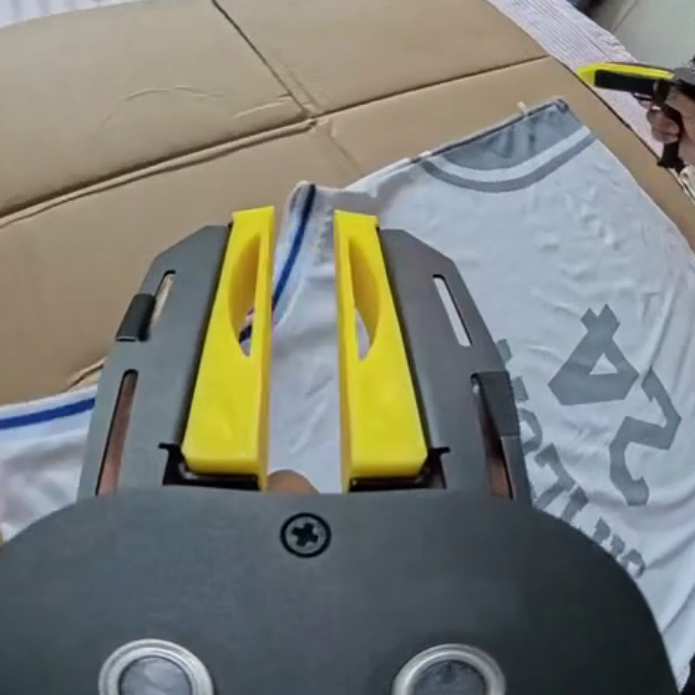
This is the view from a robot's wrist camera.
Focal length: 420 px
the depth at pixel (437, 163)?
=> 23.5 in
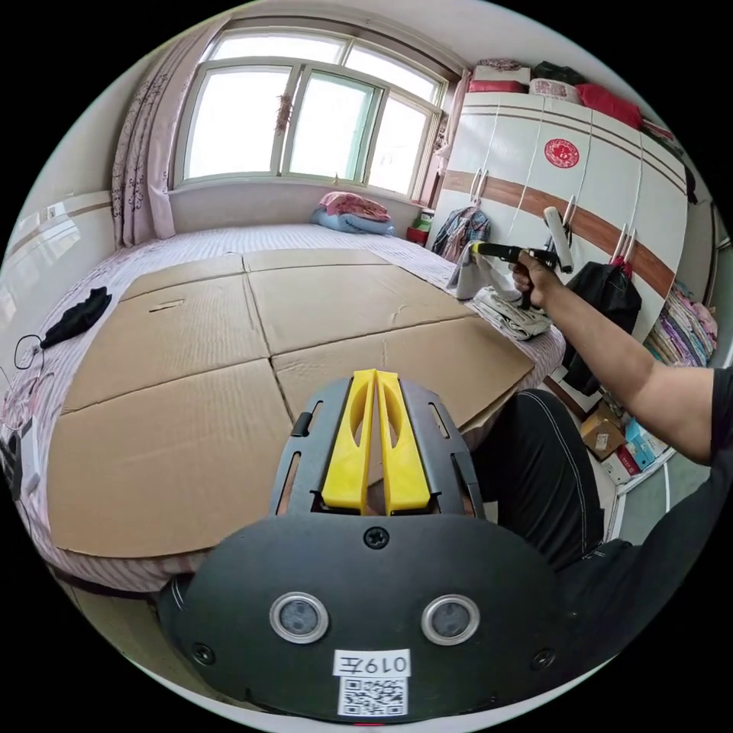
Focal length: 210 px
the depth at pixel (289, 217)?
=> 97.1 in
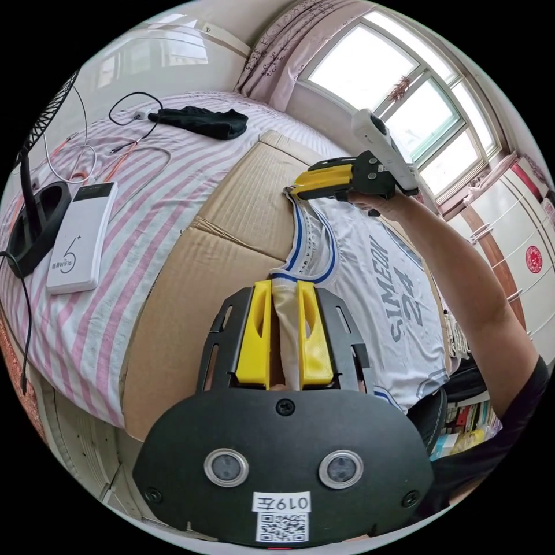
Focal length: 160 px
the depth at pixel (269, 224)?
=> 15.5 in
